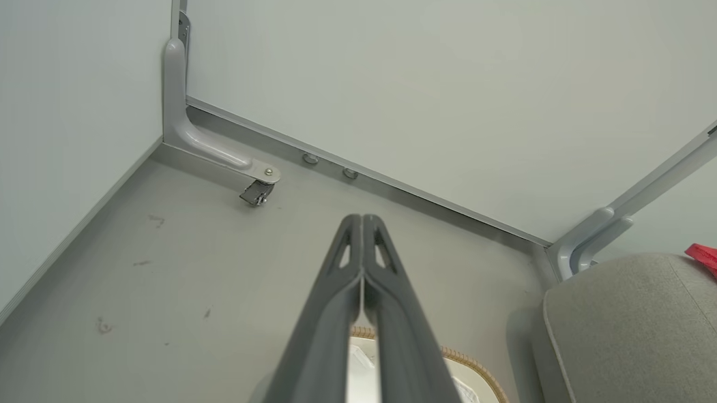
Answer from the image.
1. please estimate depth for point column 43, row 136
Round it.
about 0.30 metres
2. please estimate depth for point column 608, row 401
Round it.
about 0.46 metres
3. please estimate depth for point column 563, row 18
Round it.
about 0.52 metres
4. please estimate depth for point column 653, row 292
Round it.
about 0.47 metres
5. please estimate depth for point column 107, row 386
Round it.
about 0.38 metres
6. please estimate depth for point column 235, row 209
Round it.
about 0.63 metres
